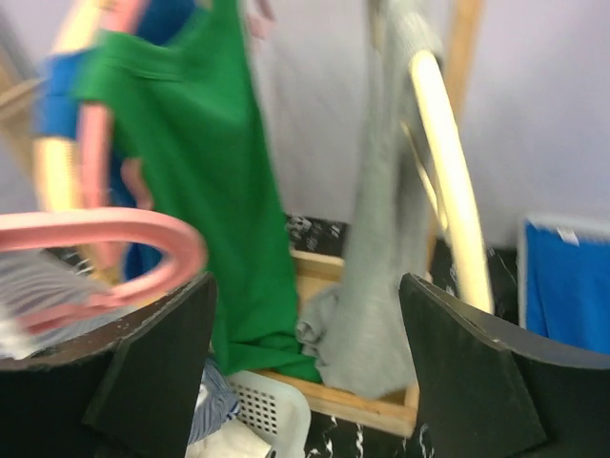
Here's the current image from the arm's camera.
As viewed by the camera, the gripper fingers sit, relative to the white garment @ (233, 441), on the right.
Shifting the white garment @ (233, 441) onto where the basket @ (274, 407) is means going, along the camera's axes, 46 mm right, 35 mm up and 11 mm forward.
